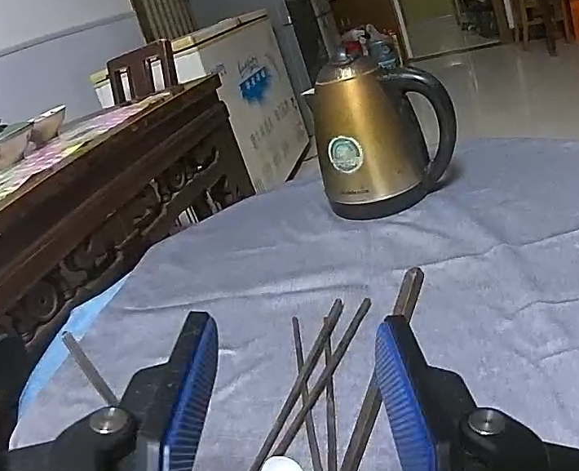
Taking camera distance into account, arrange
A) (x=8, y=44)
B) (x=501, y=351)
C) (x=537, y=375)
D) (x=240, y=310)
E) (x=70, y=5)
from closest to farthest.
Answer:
1. (x=537, y=375)
2. (x=501, y=351)
3. (x=240, y=310)
4. (x=8, y=44)
5. (x=70, y=5)

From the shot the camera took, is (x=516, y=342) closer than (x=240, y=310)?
Yes

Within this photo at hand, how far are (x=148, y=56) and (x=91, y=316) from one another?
1180 mm

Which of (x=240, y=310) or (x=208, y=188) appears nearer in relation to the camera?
(x=240, y=310)

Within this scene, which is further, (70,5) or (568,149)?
(70,5)

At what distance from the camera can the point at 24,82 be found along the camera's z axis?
1.786 meters

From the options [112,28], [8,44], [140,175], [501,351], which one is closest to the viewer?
[501,351]

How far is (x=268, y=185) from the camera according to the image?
2.390 metres

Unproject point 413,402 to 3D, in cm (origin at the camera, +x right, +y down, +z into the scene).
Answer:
(2.4, 3.3, 9.2)

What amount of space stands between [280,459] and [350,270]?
1.273 ft

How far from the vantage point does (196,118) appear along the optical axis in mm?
1077

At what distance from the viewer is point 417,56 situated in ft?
14.814

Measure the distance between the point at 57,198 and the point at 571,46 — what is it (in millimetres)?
4091

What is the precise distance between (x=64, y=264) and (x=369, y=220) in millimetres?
454

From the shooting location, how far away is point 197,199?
3.523 feet

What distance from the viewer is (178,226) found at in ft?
3.266

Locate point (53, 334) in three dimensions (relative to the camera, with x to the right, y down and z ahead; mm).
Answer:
(-337, 146, 655)

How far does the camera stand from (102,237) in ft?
2.555

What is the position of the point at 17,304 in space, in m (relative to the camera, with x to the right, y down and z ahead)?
(-0.369, 0.101, 0.609)

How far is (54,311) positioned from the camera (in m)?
0.670

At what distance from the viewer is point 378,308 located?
1.709 feet

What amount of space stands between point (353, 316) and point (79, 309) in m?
0.413

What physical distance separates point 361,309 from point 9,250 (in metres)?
0.462
